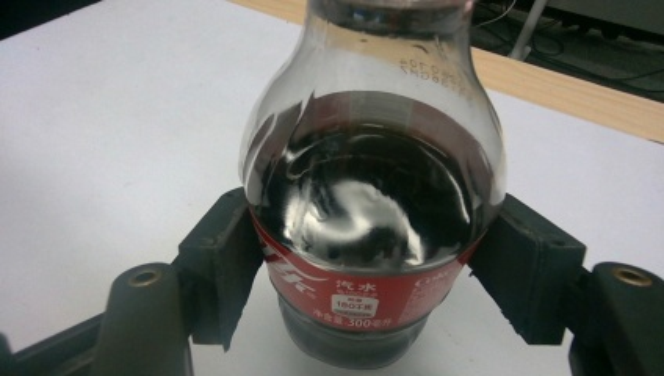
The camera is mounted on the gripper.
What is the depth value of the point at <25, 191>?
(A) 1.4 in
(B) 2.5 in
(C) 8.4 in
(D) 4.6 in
C
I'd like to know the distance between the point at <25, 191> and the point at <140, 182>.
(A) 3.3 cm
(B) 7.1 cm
B
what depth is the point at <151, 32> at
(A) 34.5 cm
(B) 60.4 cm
A
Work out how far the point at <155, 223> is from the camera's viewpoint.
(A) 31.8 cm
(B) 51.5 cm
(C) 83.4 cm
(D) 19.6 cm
D
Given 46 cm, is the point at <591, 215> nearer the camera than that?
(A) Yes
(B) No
A
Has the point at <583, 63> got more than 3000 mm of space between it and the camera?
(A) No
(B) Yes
A
